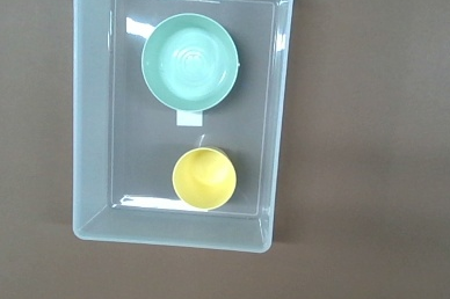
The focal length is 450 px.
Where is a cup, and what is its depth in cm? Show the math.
Position in the image: (203, 175)
Edges: (172, 178), (236, 178)
Span in the image = 236 - 172 = 64 px
True span ≈ 7.9 cm
Depth = focal length × true span / span in the image = 450 × 7.9 / 64 = 55.5 cm
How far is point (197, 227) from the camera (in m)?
0.591
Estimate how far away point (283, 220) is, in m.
0.636
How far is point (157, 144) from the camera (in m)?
0.622
